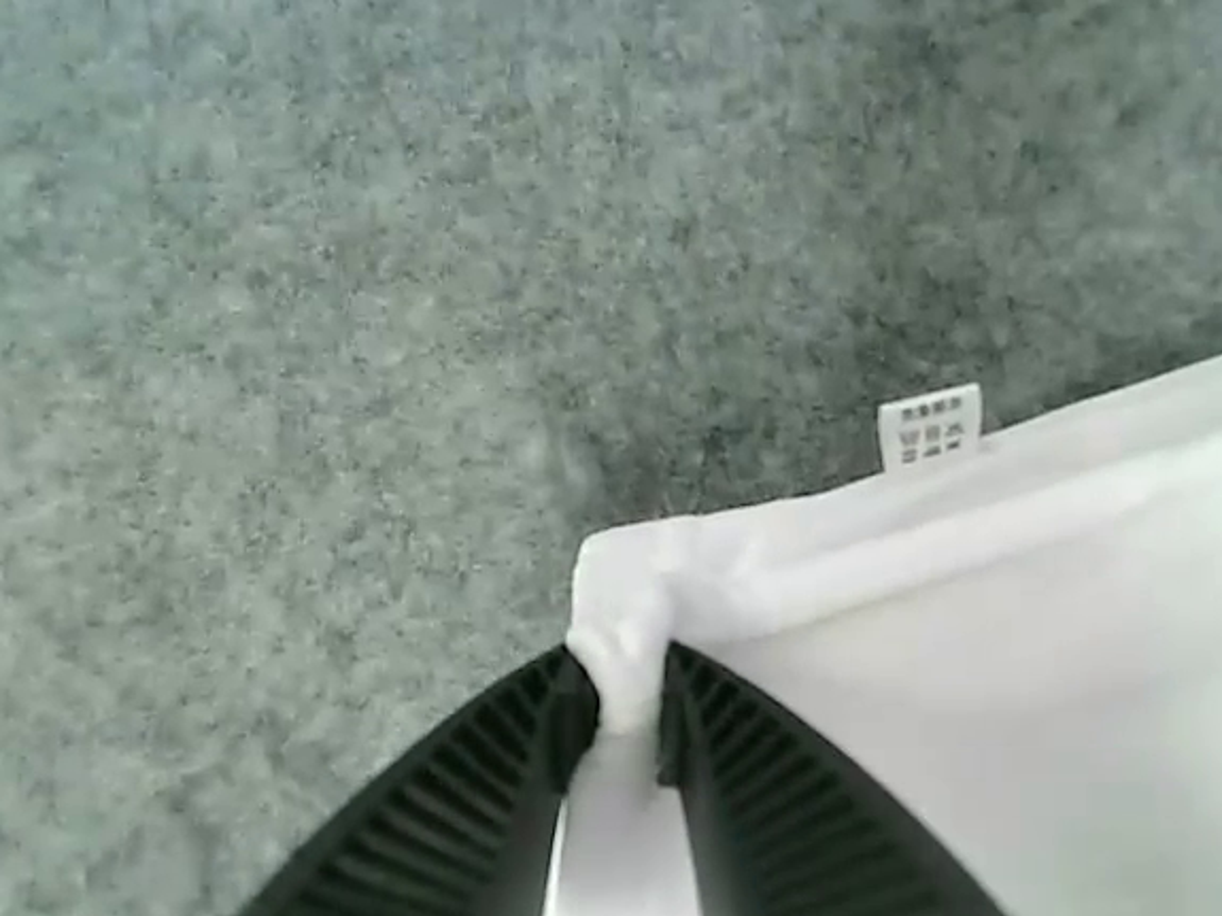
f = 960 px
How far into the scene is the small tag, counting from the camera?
It's roughly 146 millimeters from the lens.
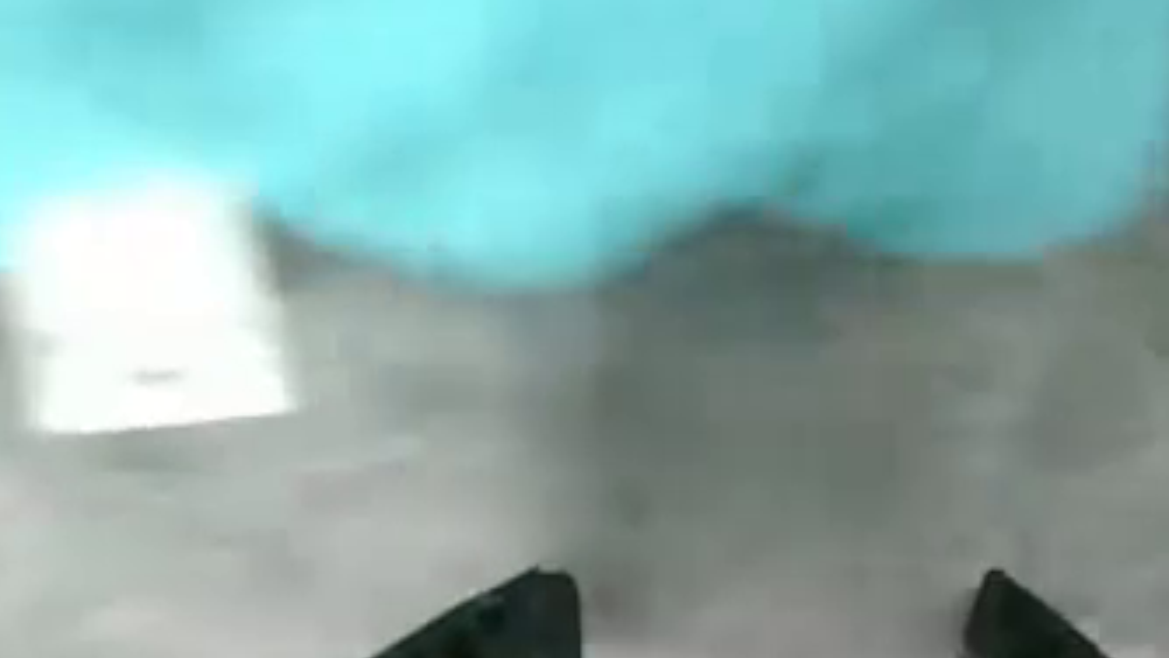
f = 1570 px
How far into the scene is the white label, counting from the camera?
It's roughly 113 millimeters from the lens.
